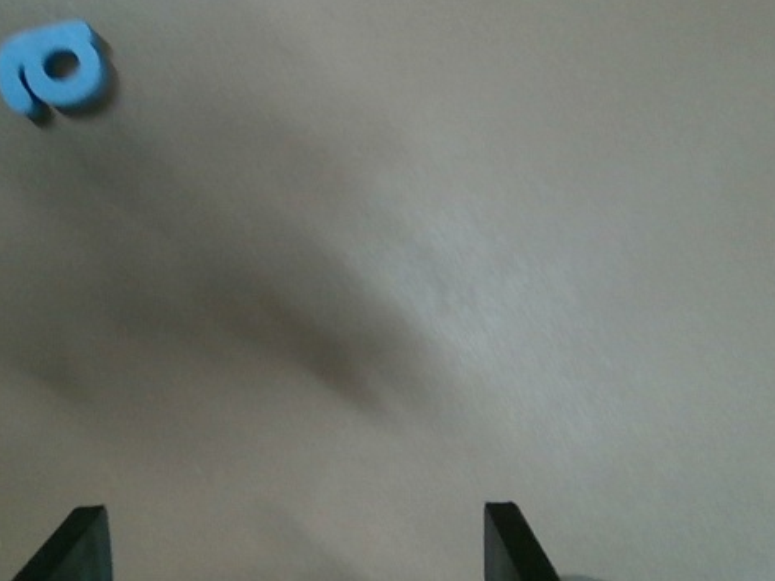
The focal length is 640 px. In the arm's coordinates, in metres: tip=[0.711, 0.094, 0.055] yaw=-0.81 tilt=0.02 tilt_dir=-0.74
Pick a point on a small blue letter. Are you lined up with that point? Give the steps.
Small blue letter: at (28, 86)
Where the gripper would land: (304, 433)
Gap right in the picture ~ -0.086 m
Gap up in the picture ~ 0.118 m
Picture right, in the arm's axes = (cos(yaw), sin(yaw)) = (cos(-0.81), sin(-0.81)) = (0.689, -0.724)
Picture up, in the arm's axes = (-sin(yaw), cos(yaw)) = (0.724, 0.689)
Move = gap right * picture right + gap up * picture up = -0.086 * (0.689, -0.724) + 0.118 * (0.724, 0.689) = (0.026, 0.144) m
Goal = tip + move = (0.711, 0.094) + (0.026, 0.144) = (0.737, 0.238) m
Length of the move = sqrt(0.026**2 + 0.144**2) = 0.146 m
Lined up (within 0.02 m)? 0.146 >= 0.02, so no
